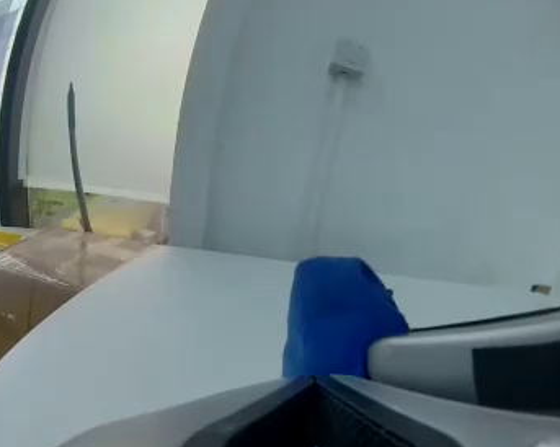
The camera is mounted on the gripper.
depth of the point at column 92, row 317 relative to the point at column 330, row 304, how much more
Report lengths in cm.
about 12.6 cm
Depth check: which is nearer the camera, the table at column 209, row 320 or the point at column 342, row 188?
the table at column 209, row 320
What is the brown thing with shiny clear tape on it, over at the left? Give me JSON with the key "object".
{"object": "cardboard box"}
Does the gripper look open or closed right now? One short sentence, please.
The gripper looks open.
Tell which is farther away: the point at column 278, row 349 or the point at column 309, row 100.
the point at column 309, row 100
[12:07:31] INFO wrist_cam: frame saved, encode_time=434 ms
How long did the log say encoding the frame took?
434 ms
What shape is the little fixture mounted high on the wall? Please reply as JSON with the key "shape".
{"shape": "boxy"}
